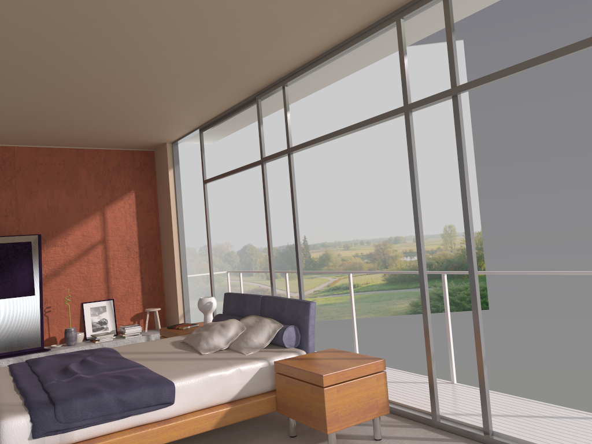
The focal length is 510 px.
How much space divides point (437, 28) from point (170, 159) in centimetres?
483

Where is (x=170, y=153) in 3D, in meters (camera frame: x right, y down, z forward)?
(-1.95, -1.06, 7.95)

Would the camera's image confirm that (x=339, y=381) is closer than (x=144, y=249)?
Yes

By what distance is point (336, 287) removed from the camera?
24.4 meters

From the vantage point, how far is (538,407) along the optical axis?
12.6 ft

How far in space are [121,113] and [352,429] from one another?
443 cm

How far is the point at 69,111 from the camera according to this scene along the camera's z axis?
19.2 ft

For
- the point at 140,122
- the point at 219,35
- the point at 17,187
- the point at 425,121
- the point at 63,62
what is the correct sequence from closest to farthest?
the point at 219,35 < the point at 63,62 < the point at 140,122 < the point at 17,187 < the point at 425,121

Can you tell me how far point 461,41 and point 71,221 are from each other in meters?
21.7

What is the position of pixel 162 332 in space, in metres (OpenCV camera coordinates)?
(-1.56, 1.30, 6.00)

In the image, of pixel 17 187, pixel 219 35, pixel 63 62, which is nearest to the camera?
pixel 219 35

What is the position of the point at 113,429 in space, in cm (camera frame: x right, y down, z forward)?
(-118, 134, 332)

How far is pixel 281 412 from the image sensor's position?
3833 mm

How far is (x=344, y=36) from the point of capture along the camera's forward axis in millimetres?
4351

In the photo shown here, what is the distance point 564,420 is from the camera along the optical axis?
354 cm

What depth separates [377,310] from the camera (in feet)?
79.4

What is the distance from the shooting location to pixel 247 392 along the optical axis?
386cm

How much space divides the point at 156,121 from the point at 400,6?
379 centimetres

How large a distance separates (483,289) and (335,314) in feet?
22.7

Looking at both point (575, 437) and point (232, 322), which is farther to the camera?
point (232, 322)

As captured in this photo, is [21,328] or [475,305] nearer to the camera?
[475,305]

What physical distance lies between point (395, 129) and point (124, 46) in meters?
21.3

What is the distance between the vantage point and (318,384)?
3.42 m
